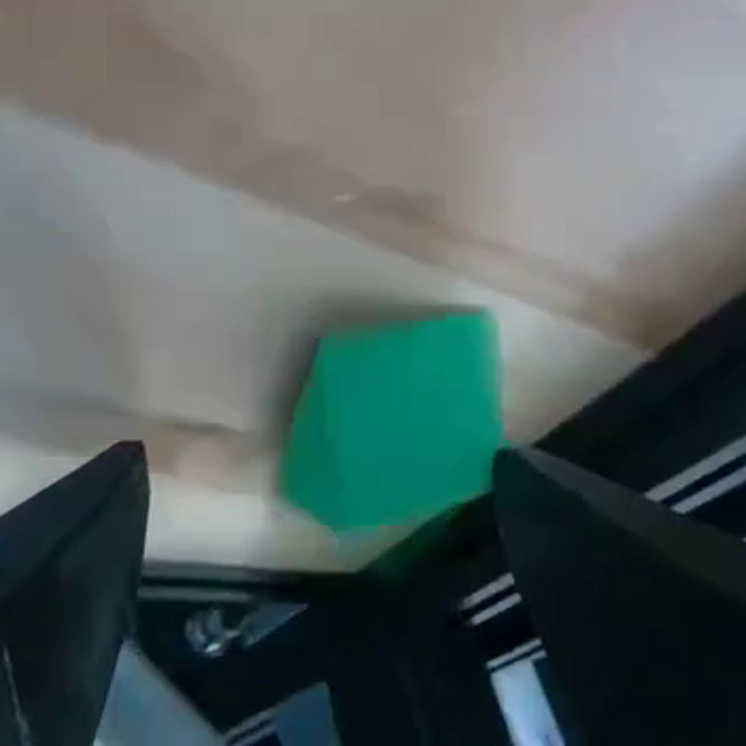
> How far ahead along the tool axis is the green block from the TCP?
0.7 cm
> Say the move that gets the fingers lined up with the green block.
0.9 cm to the right, then 0.5 cm up
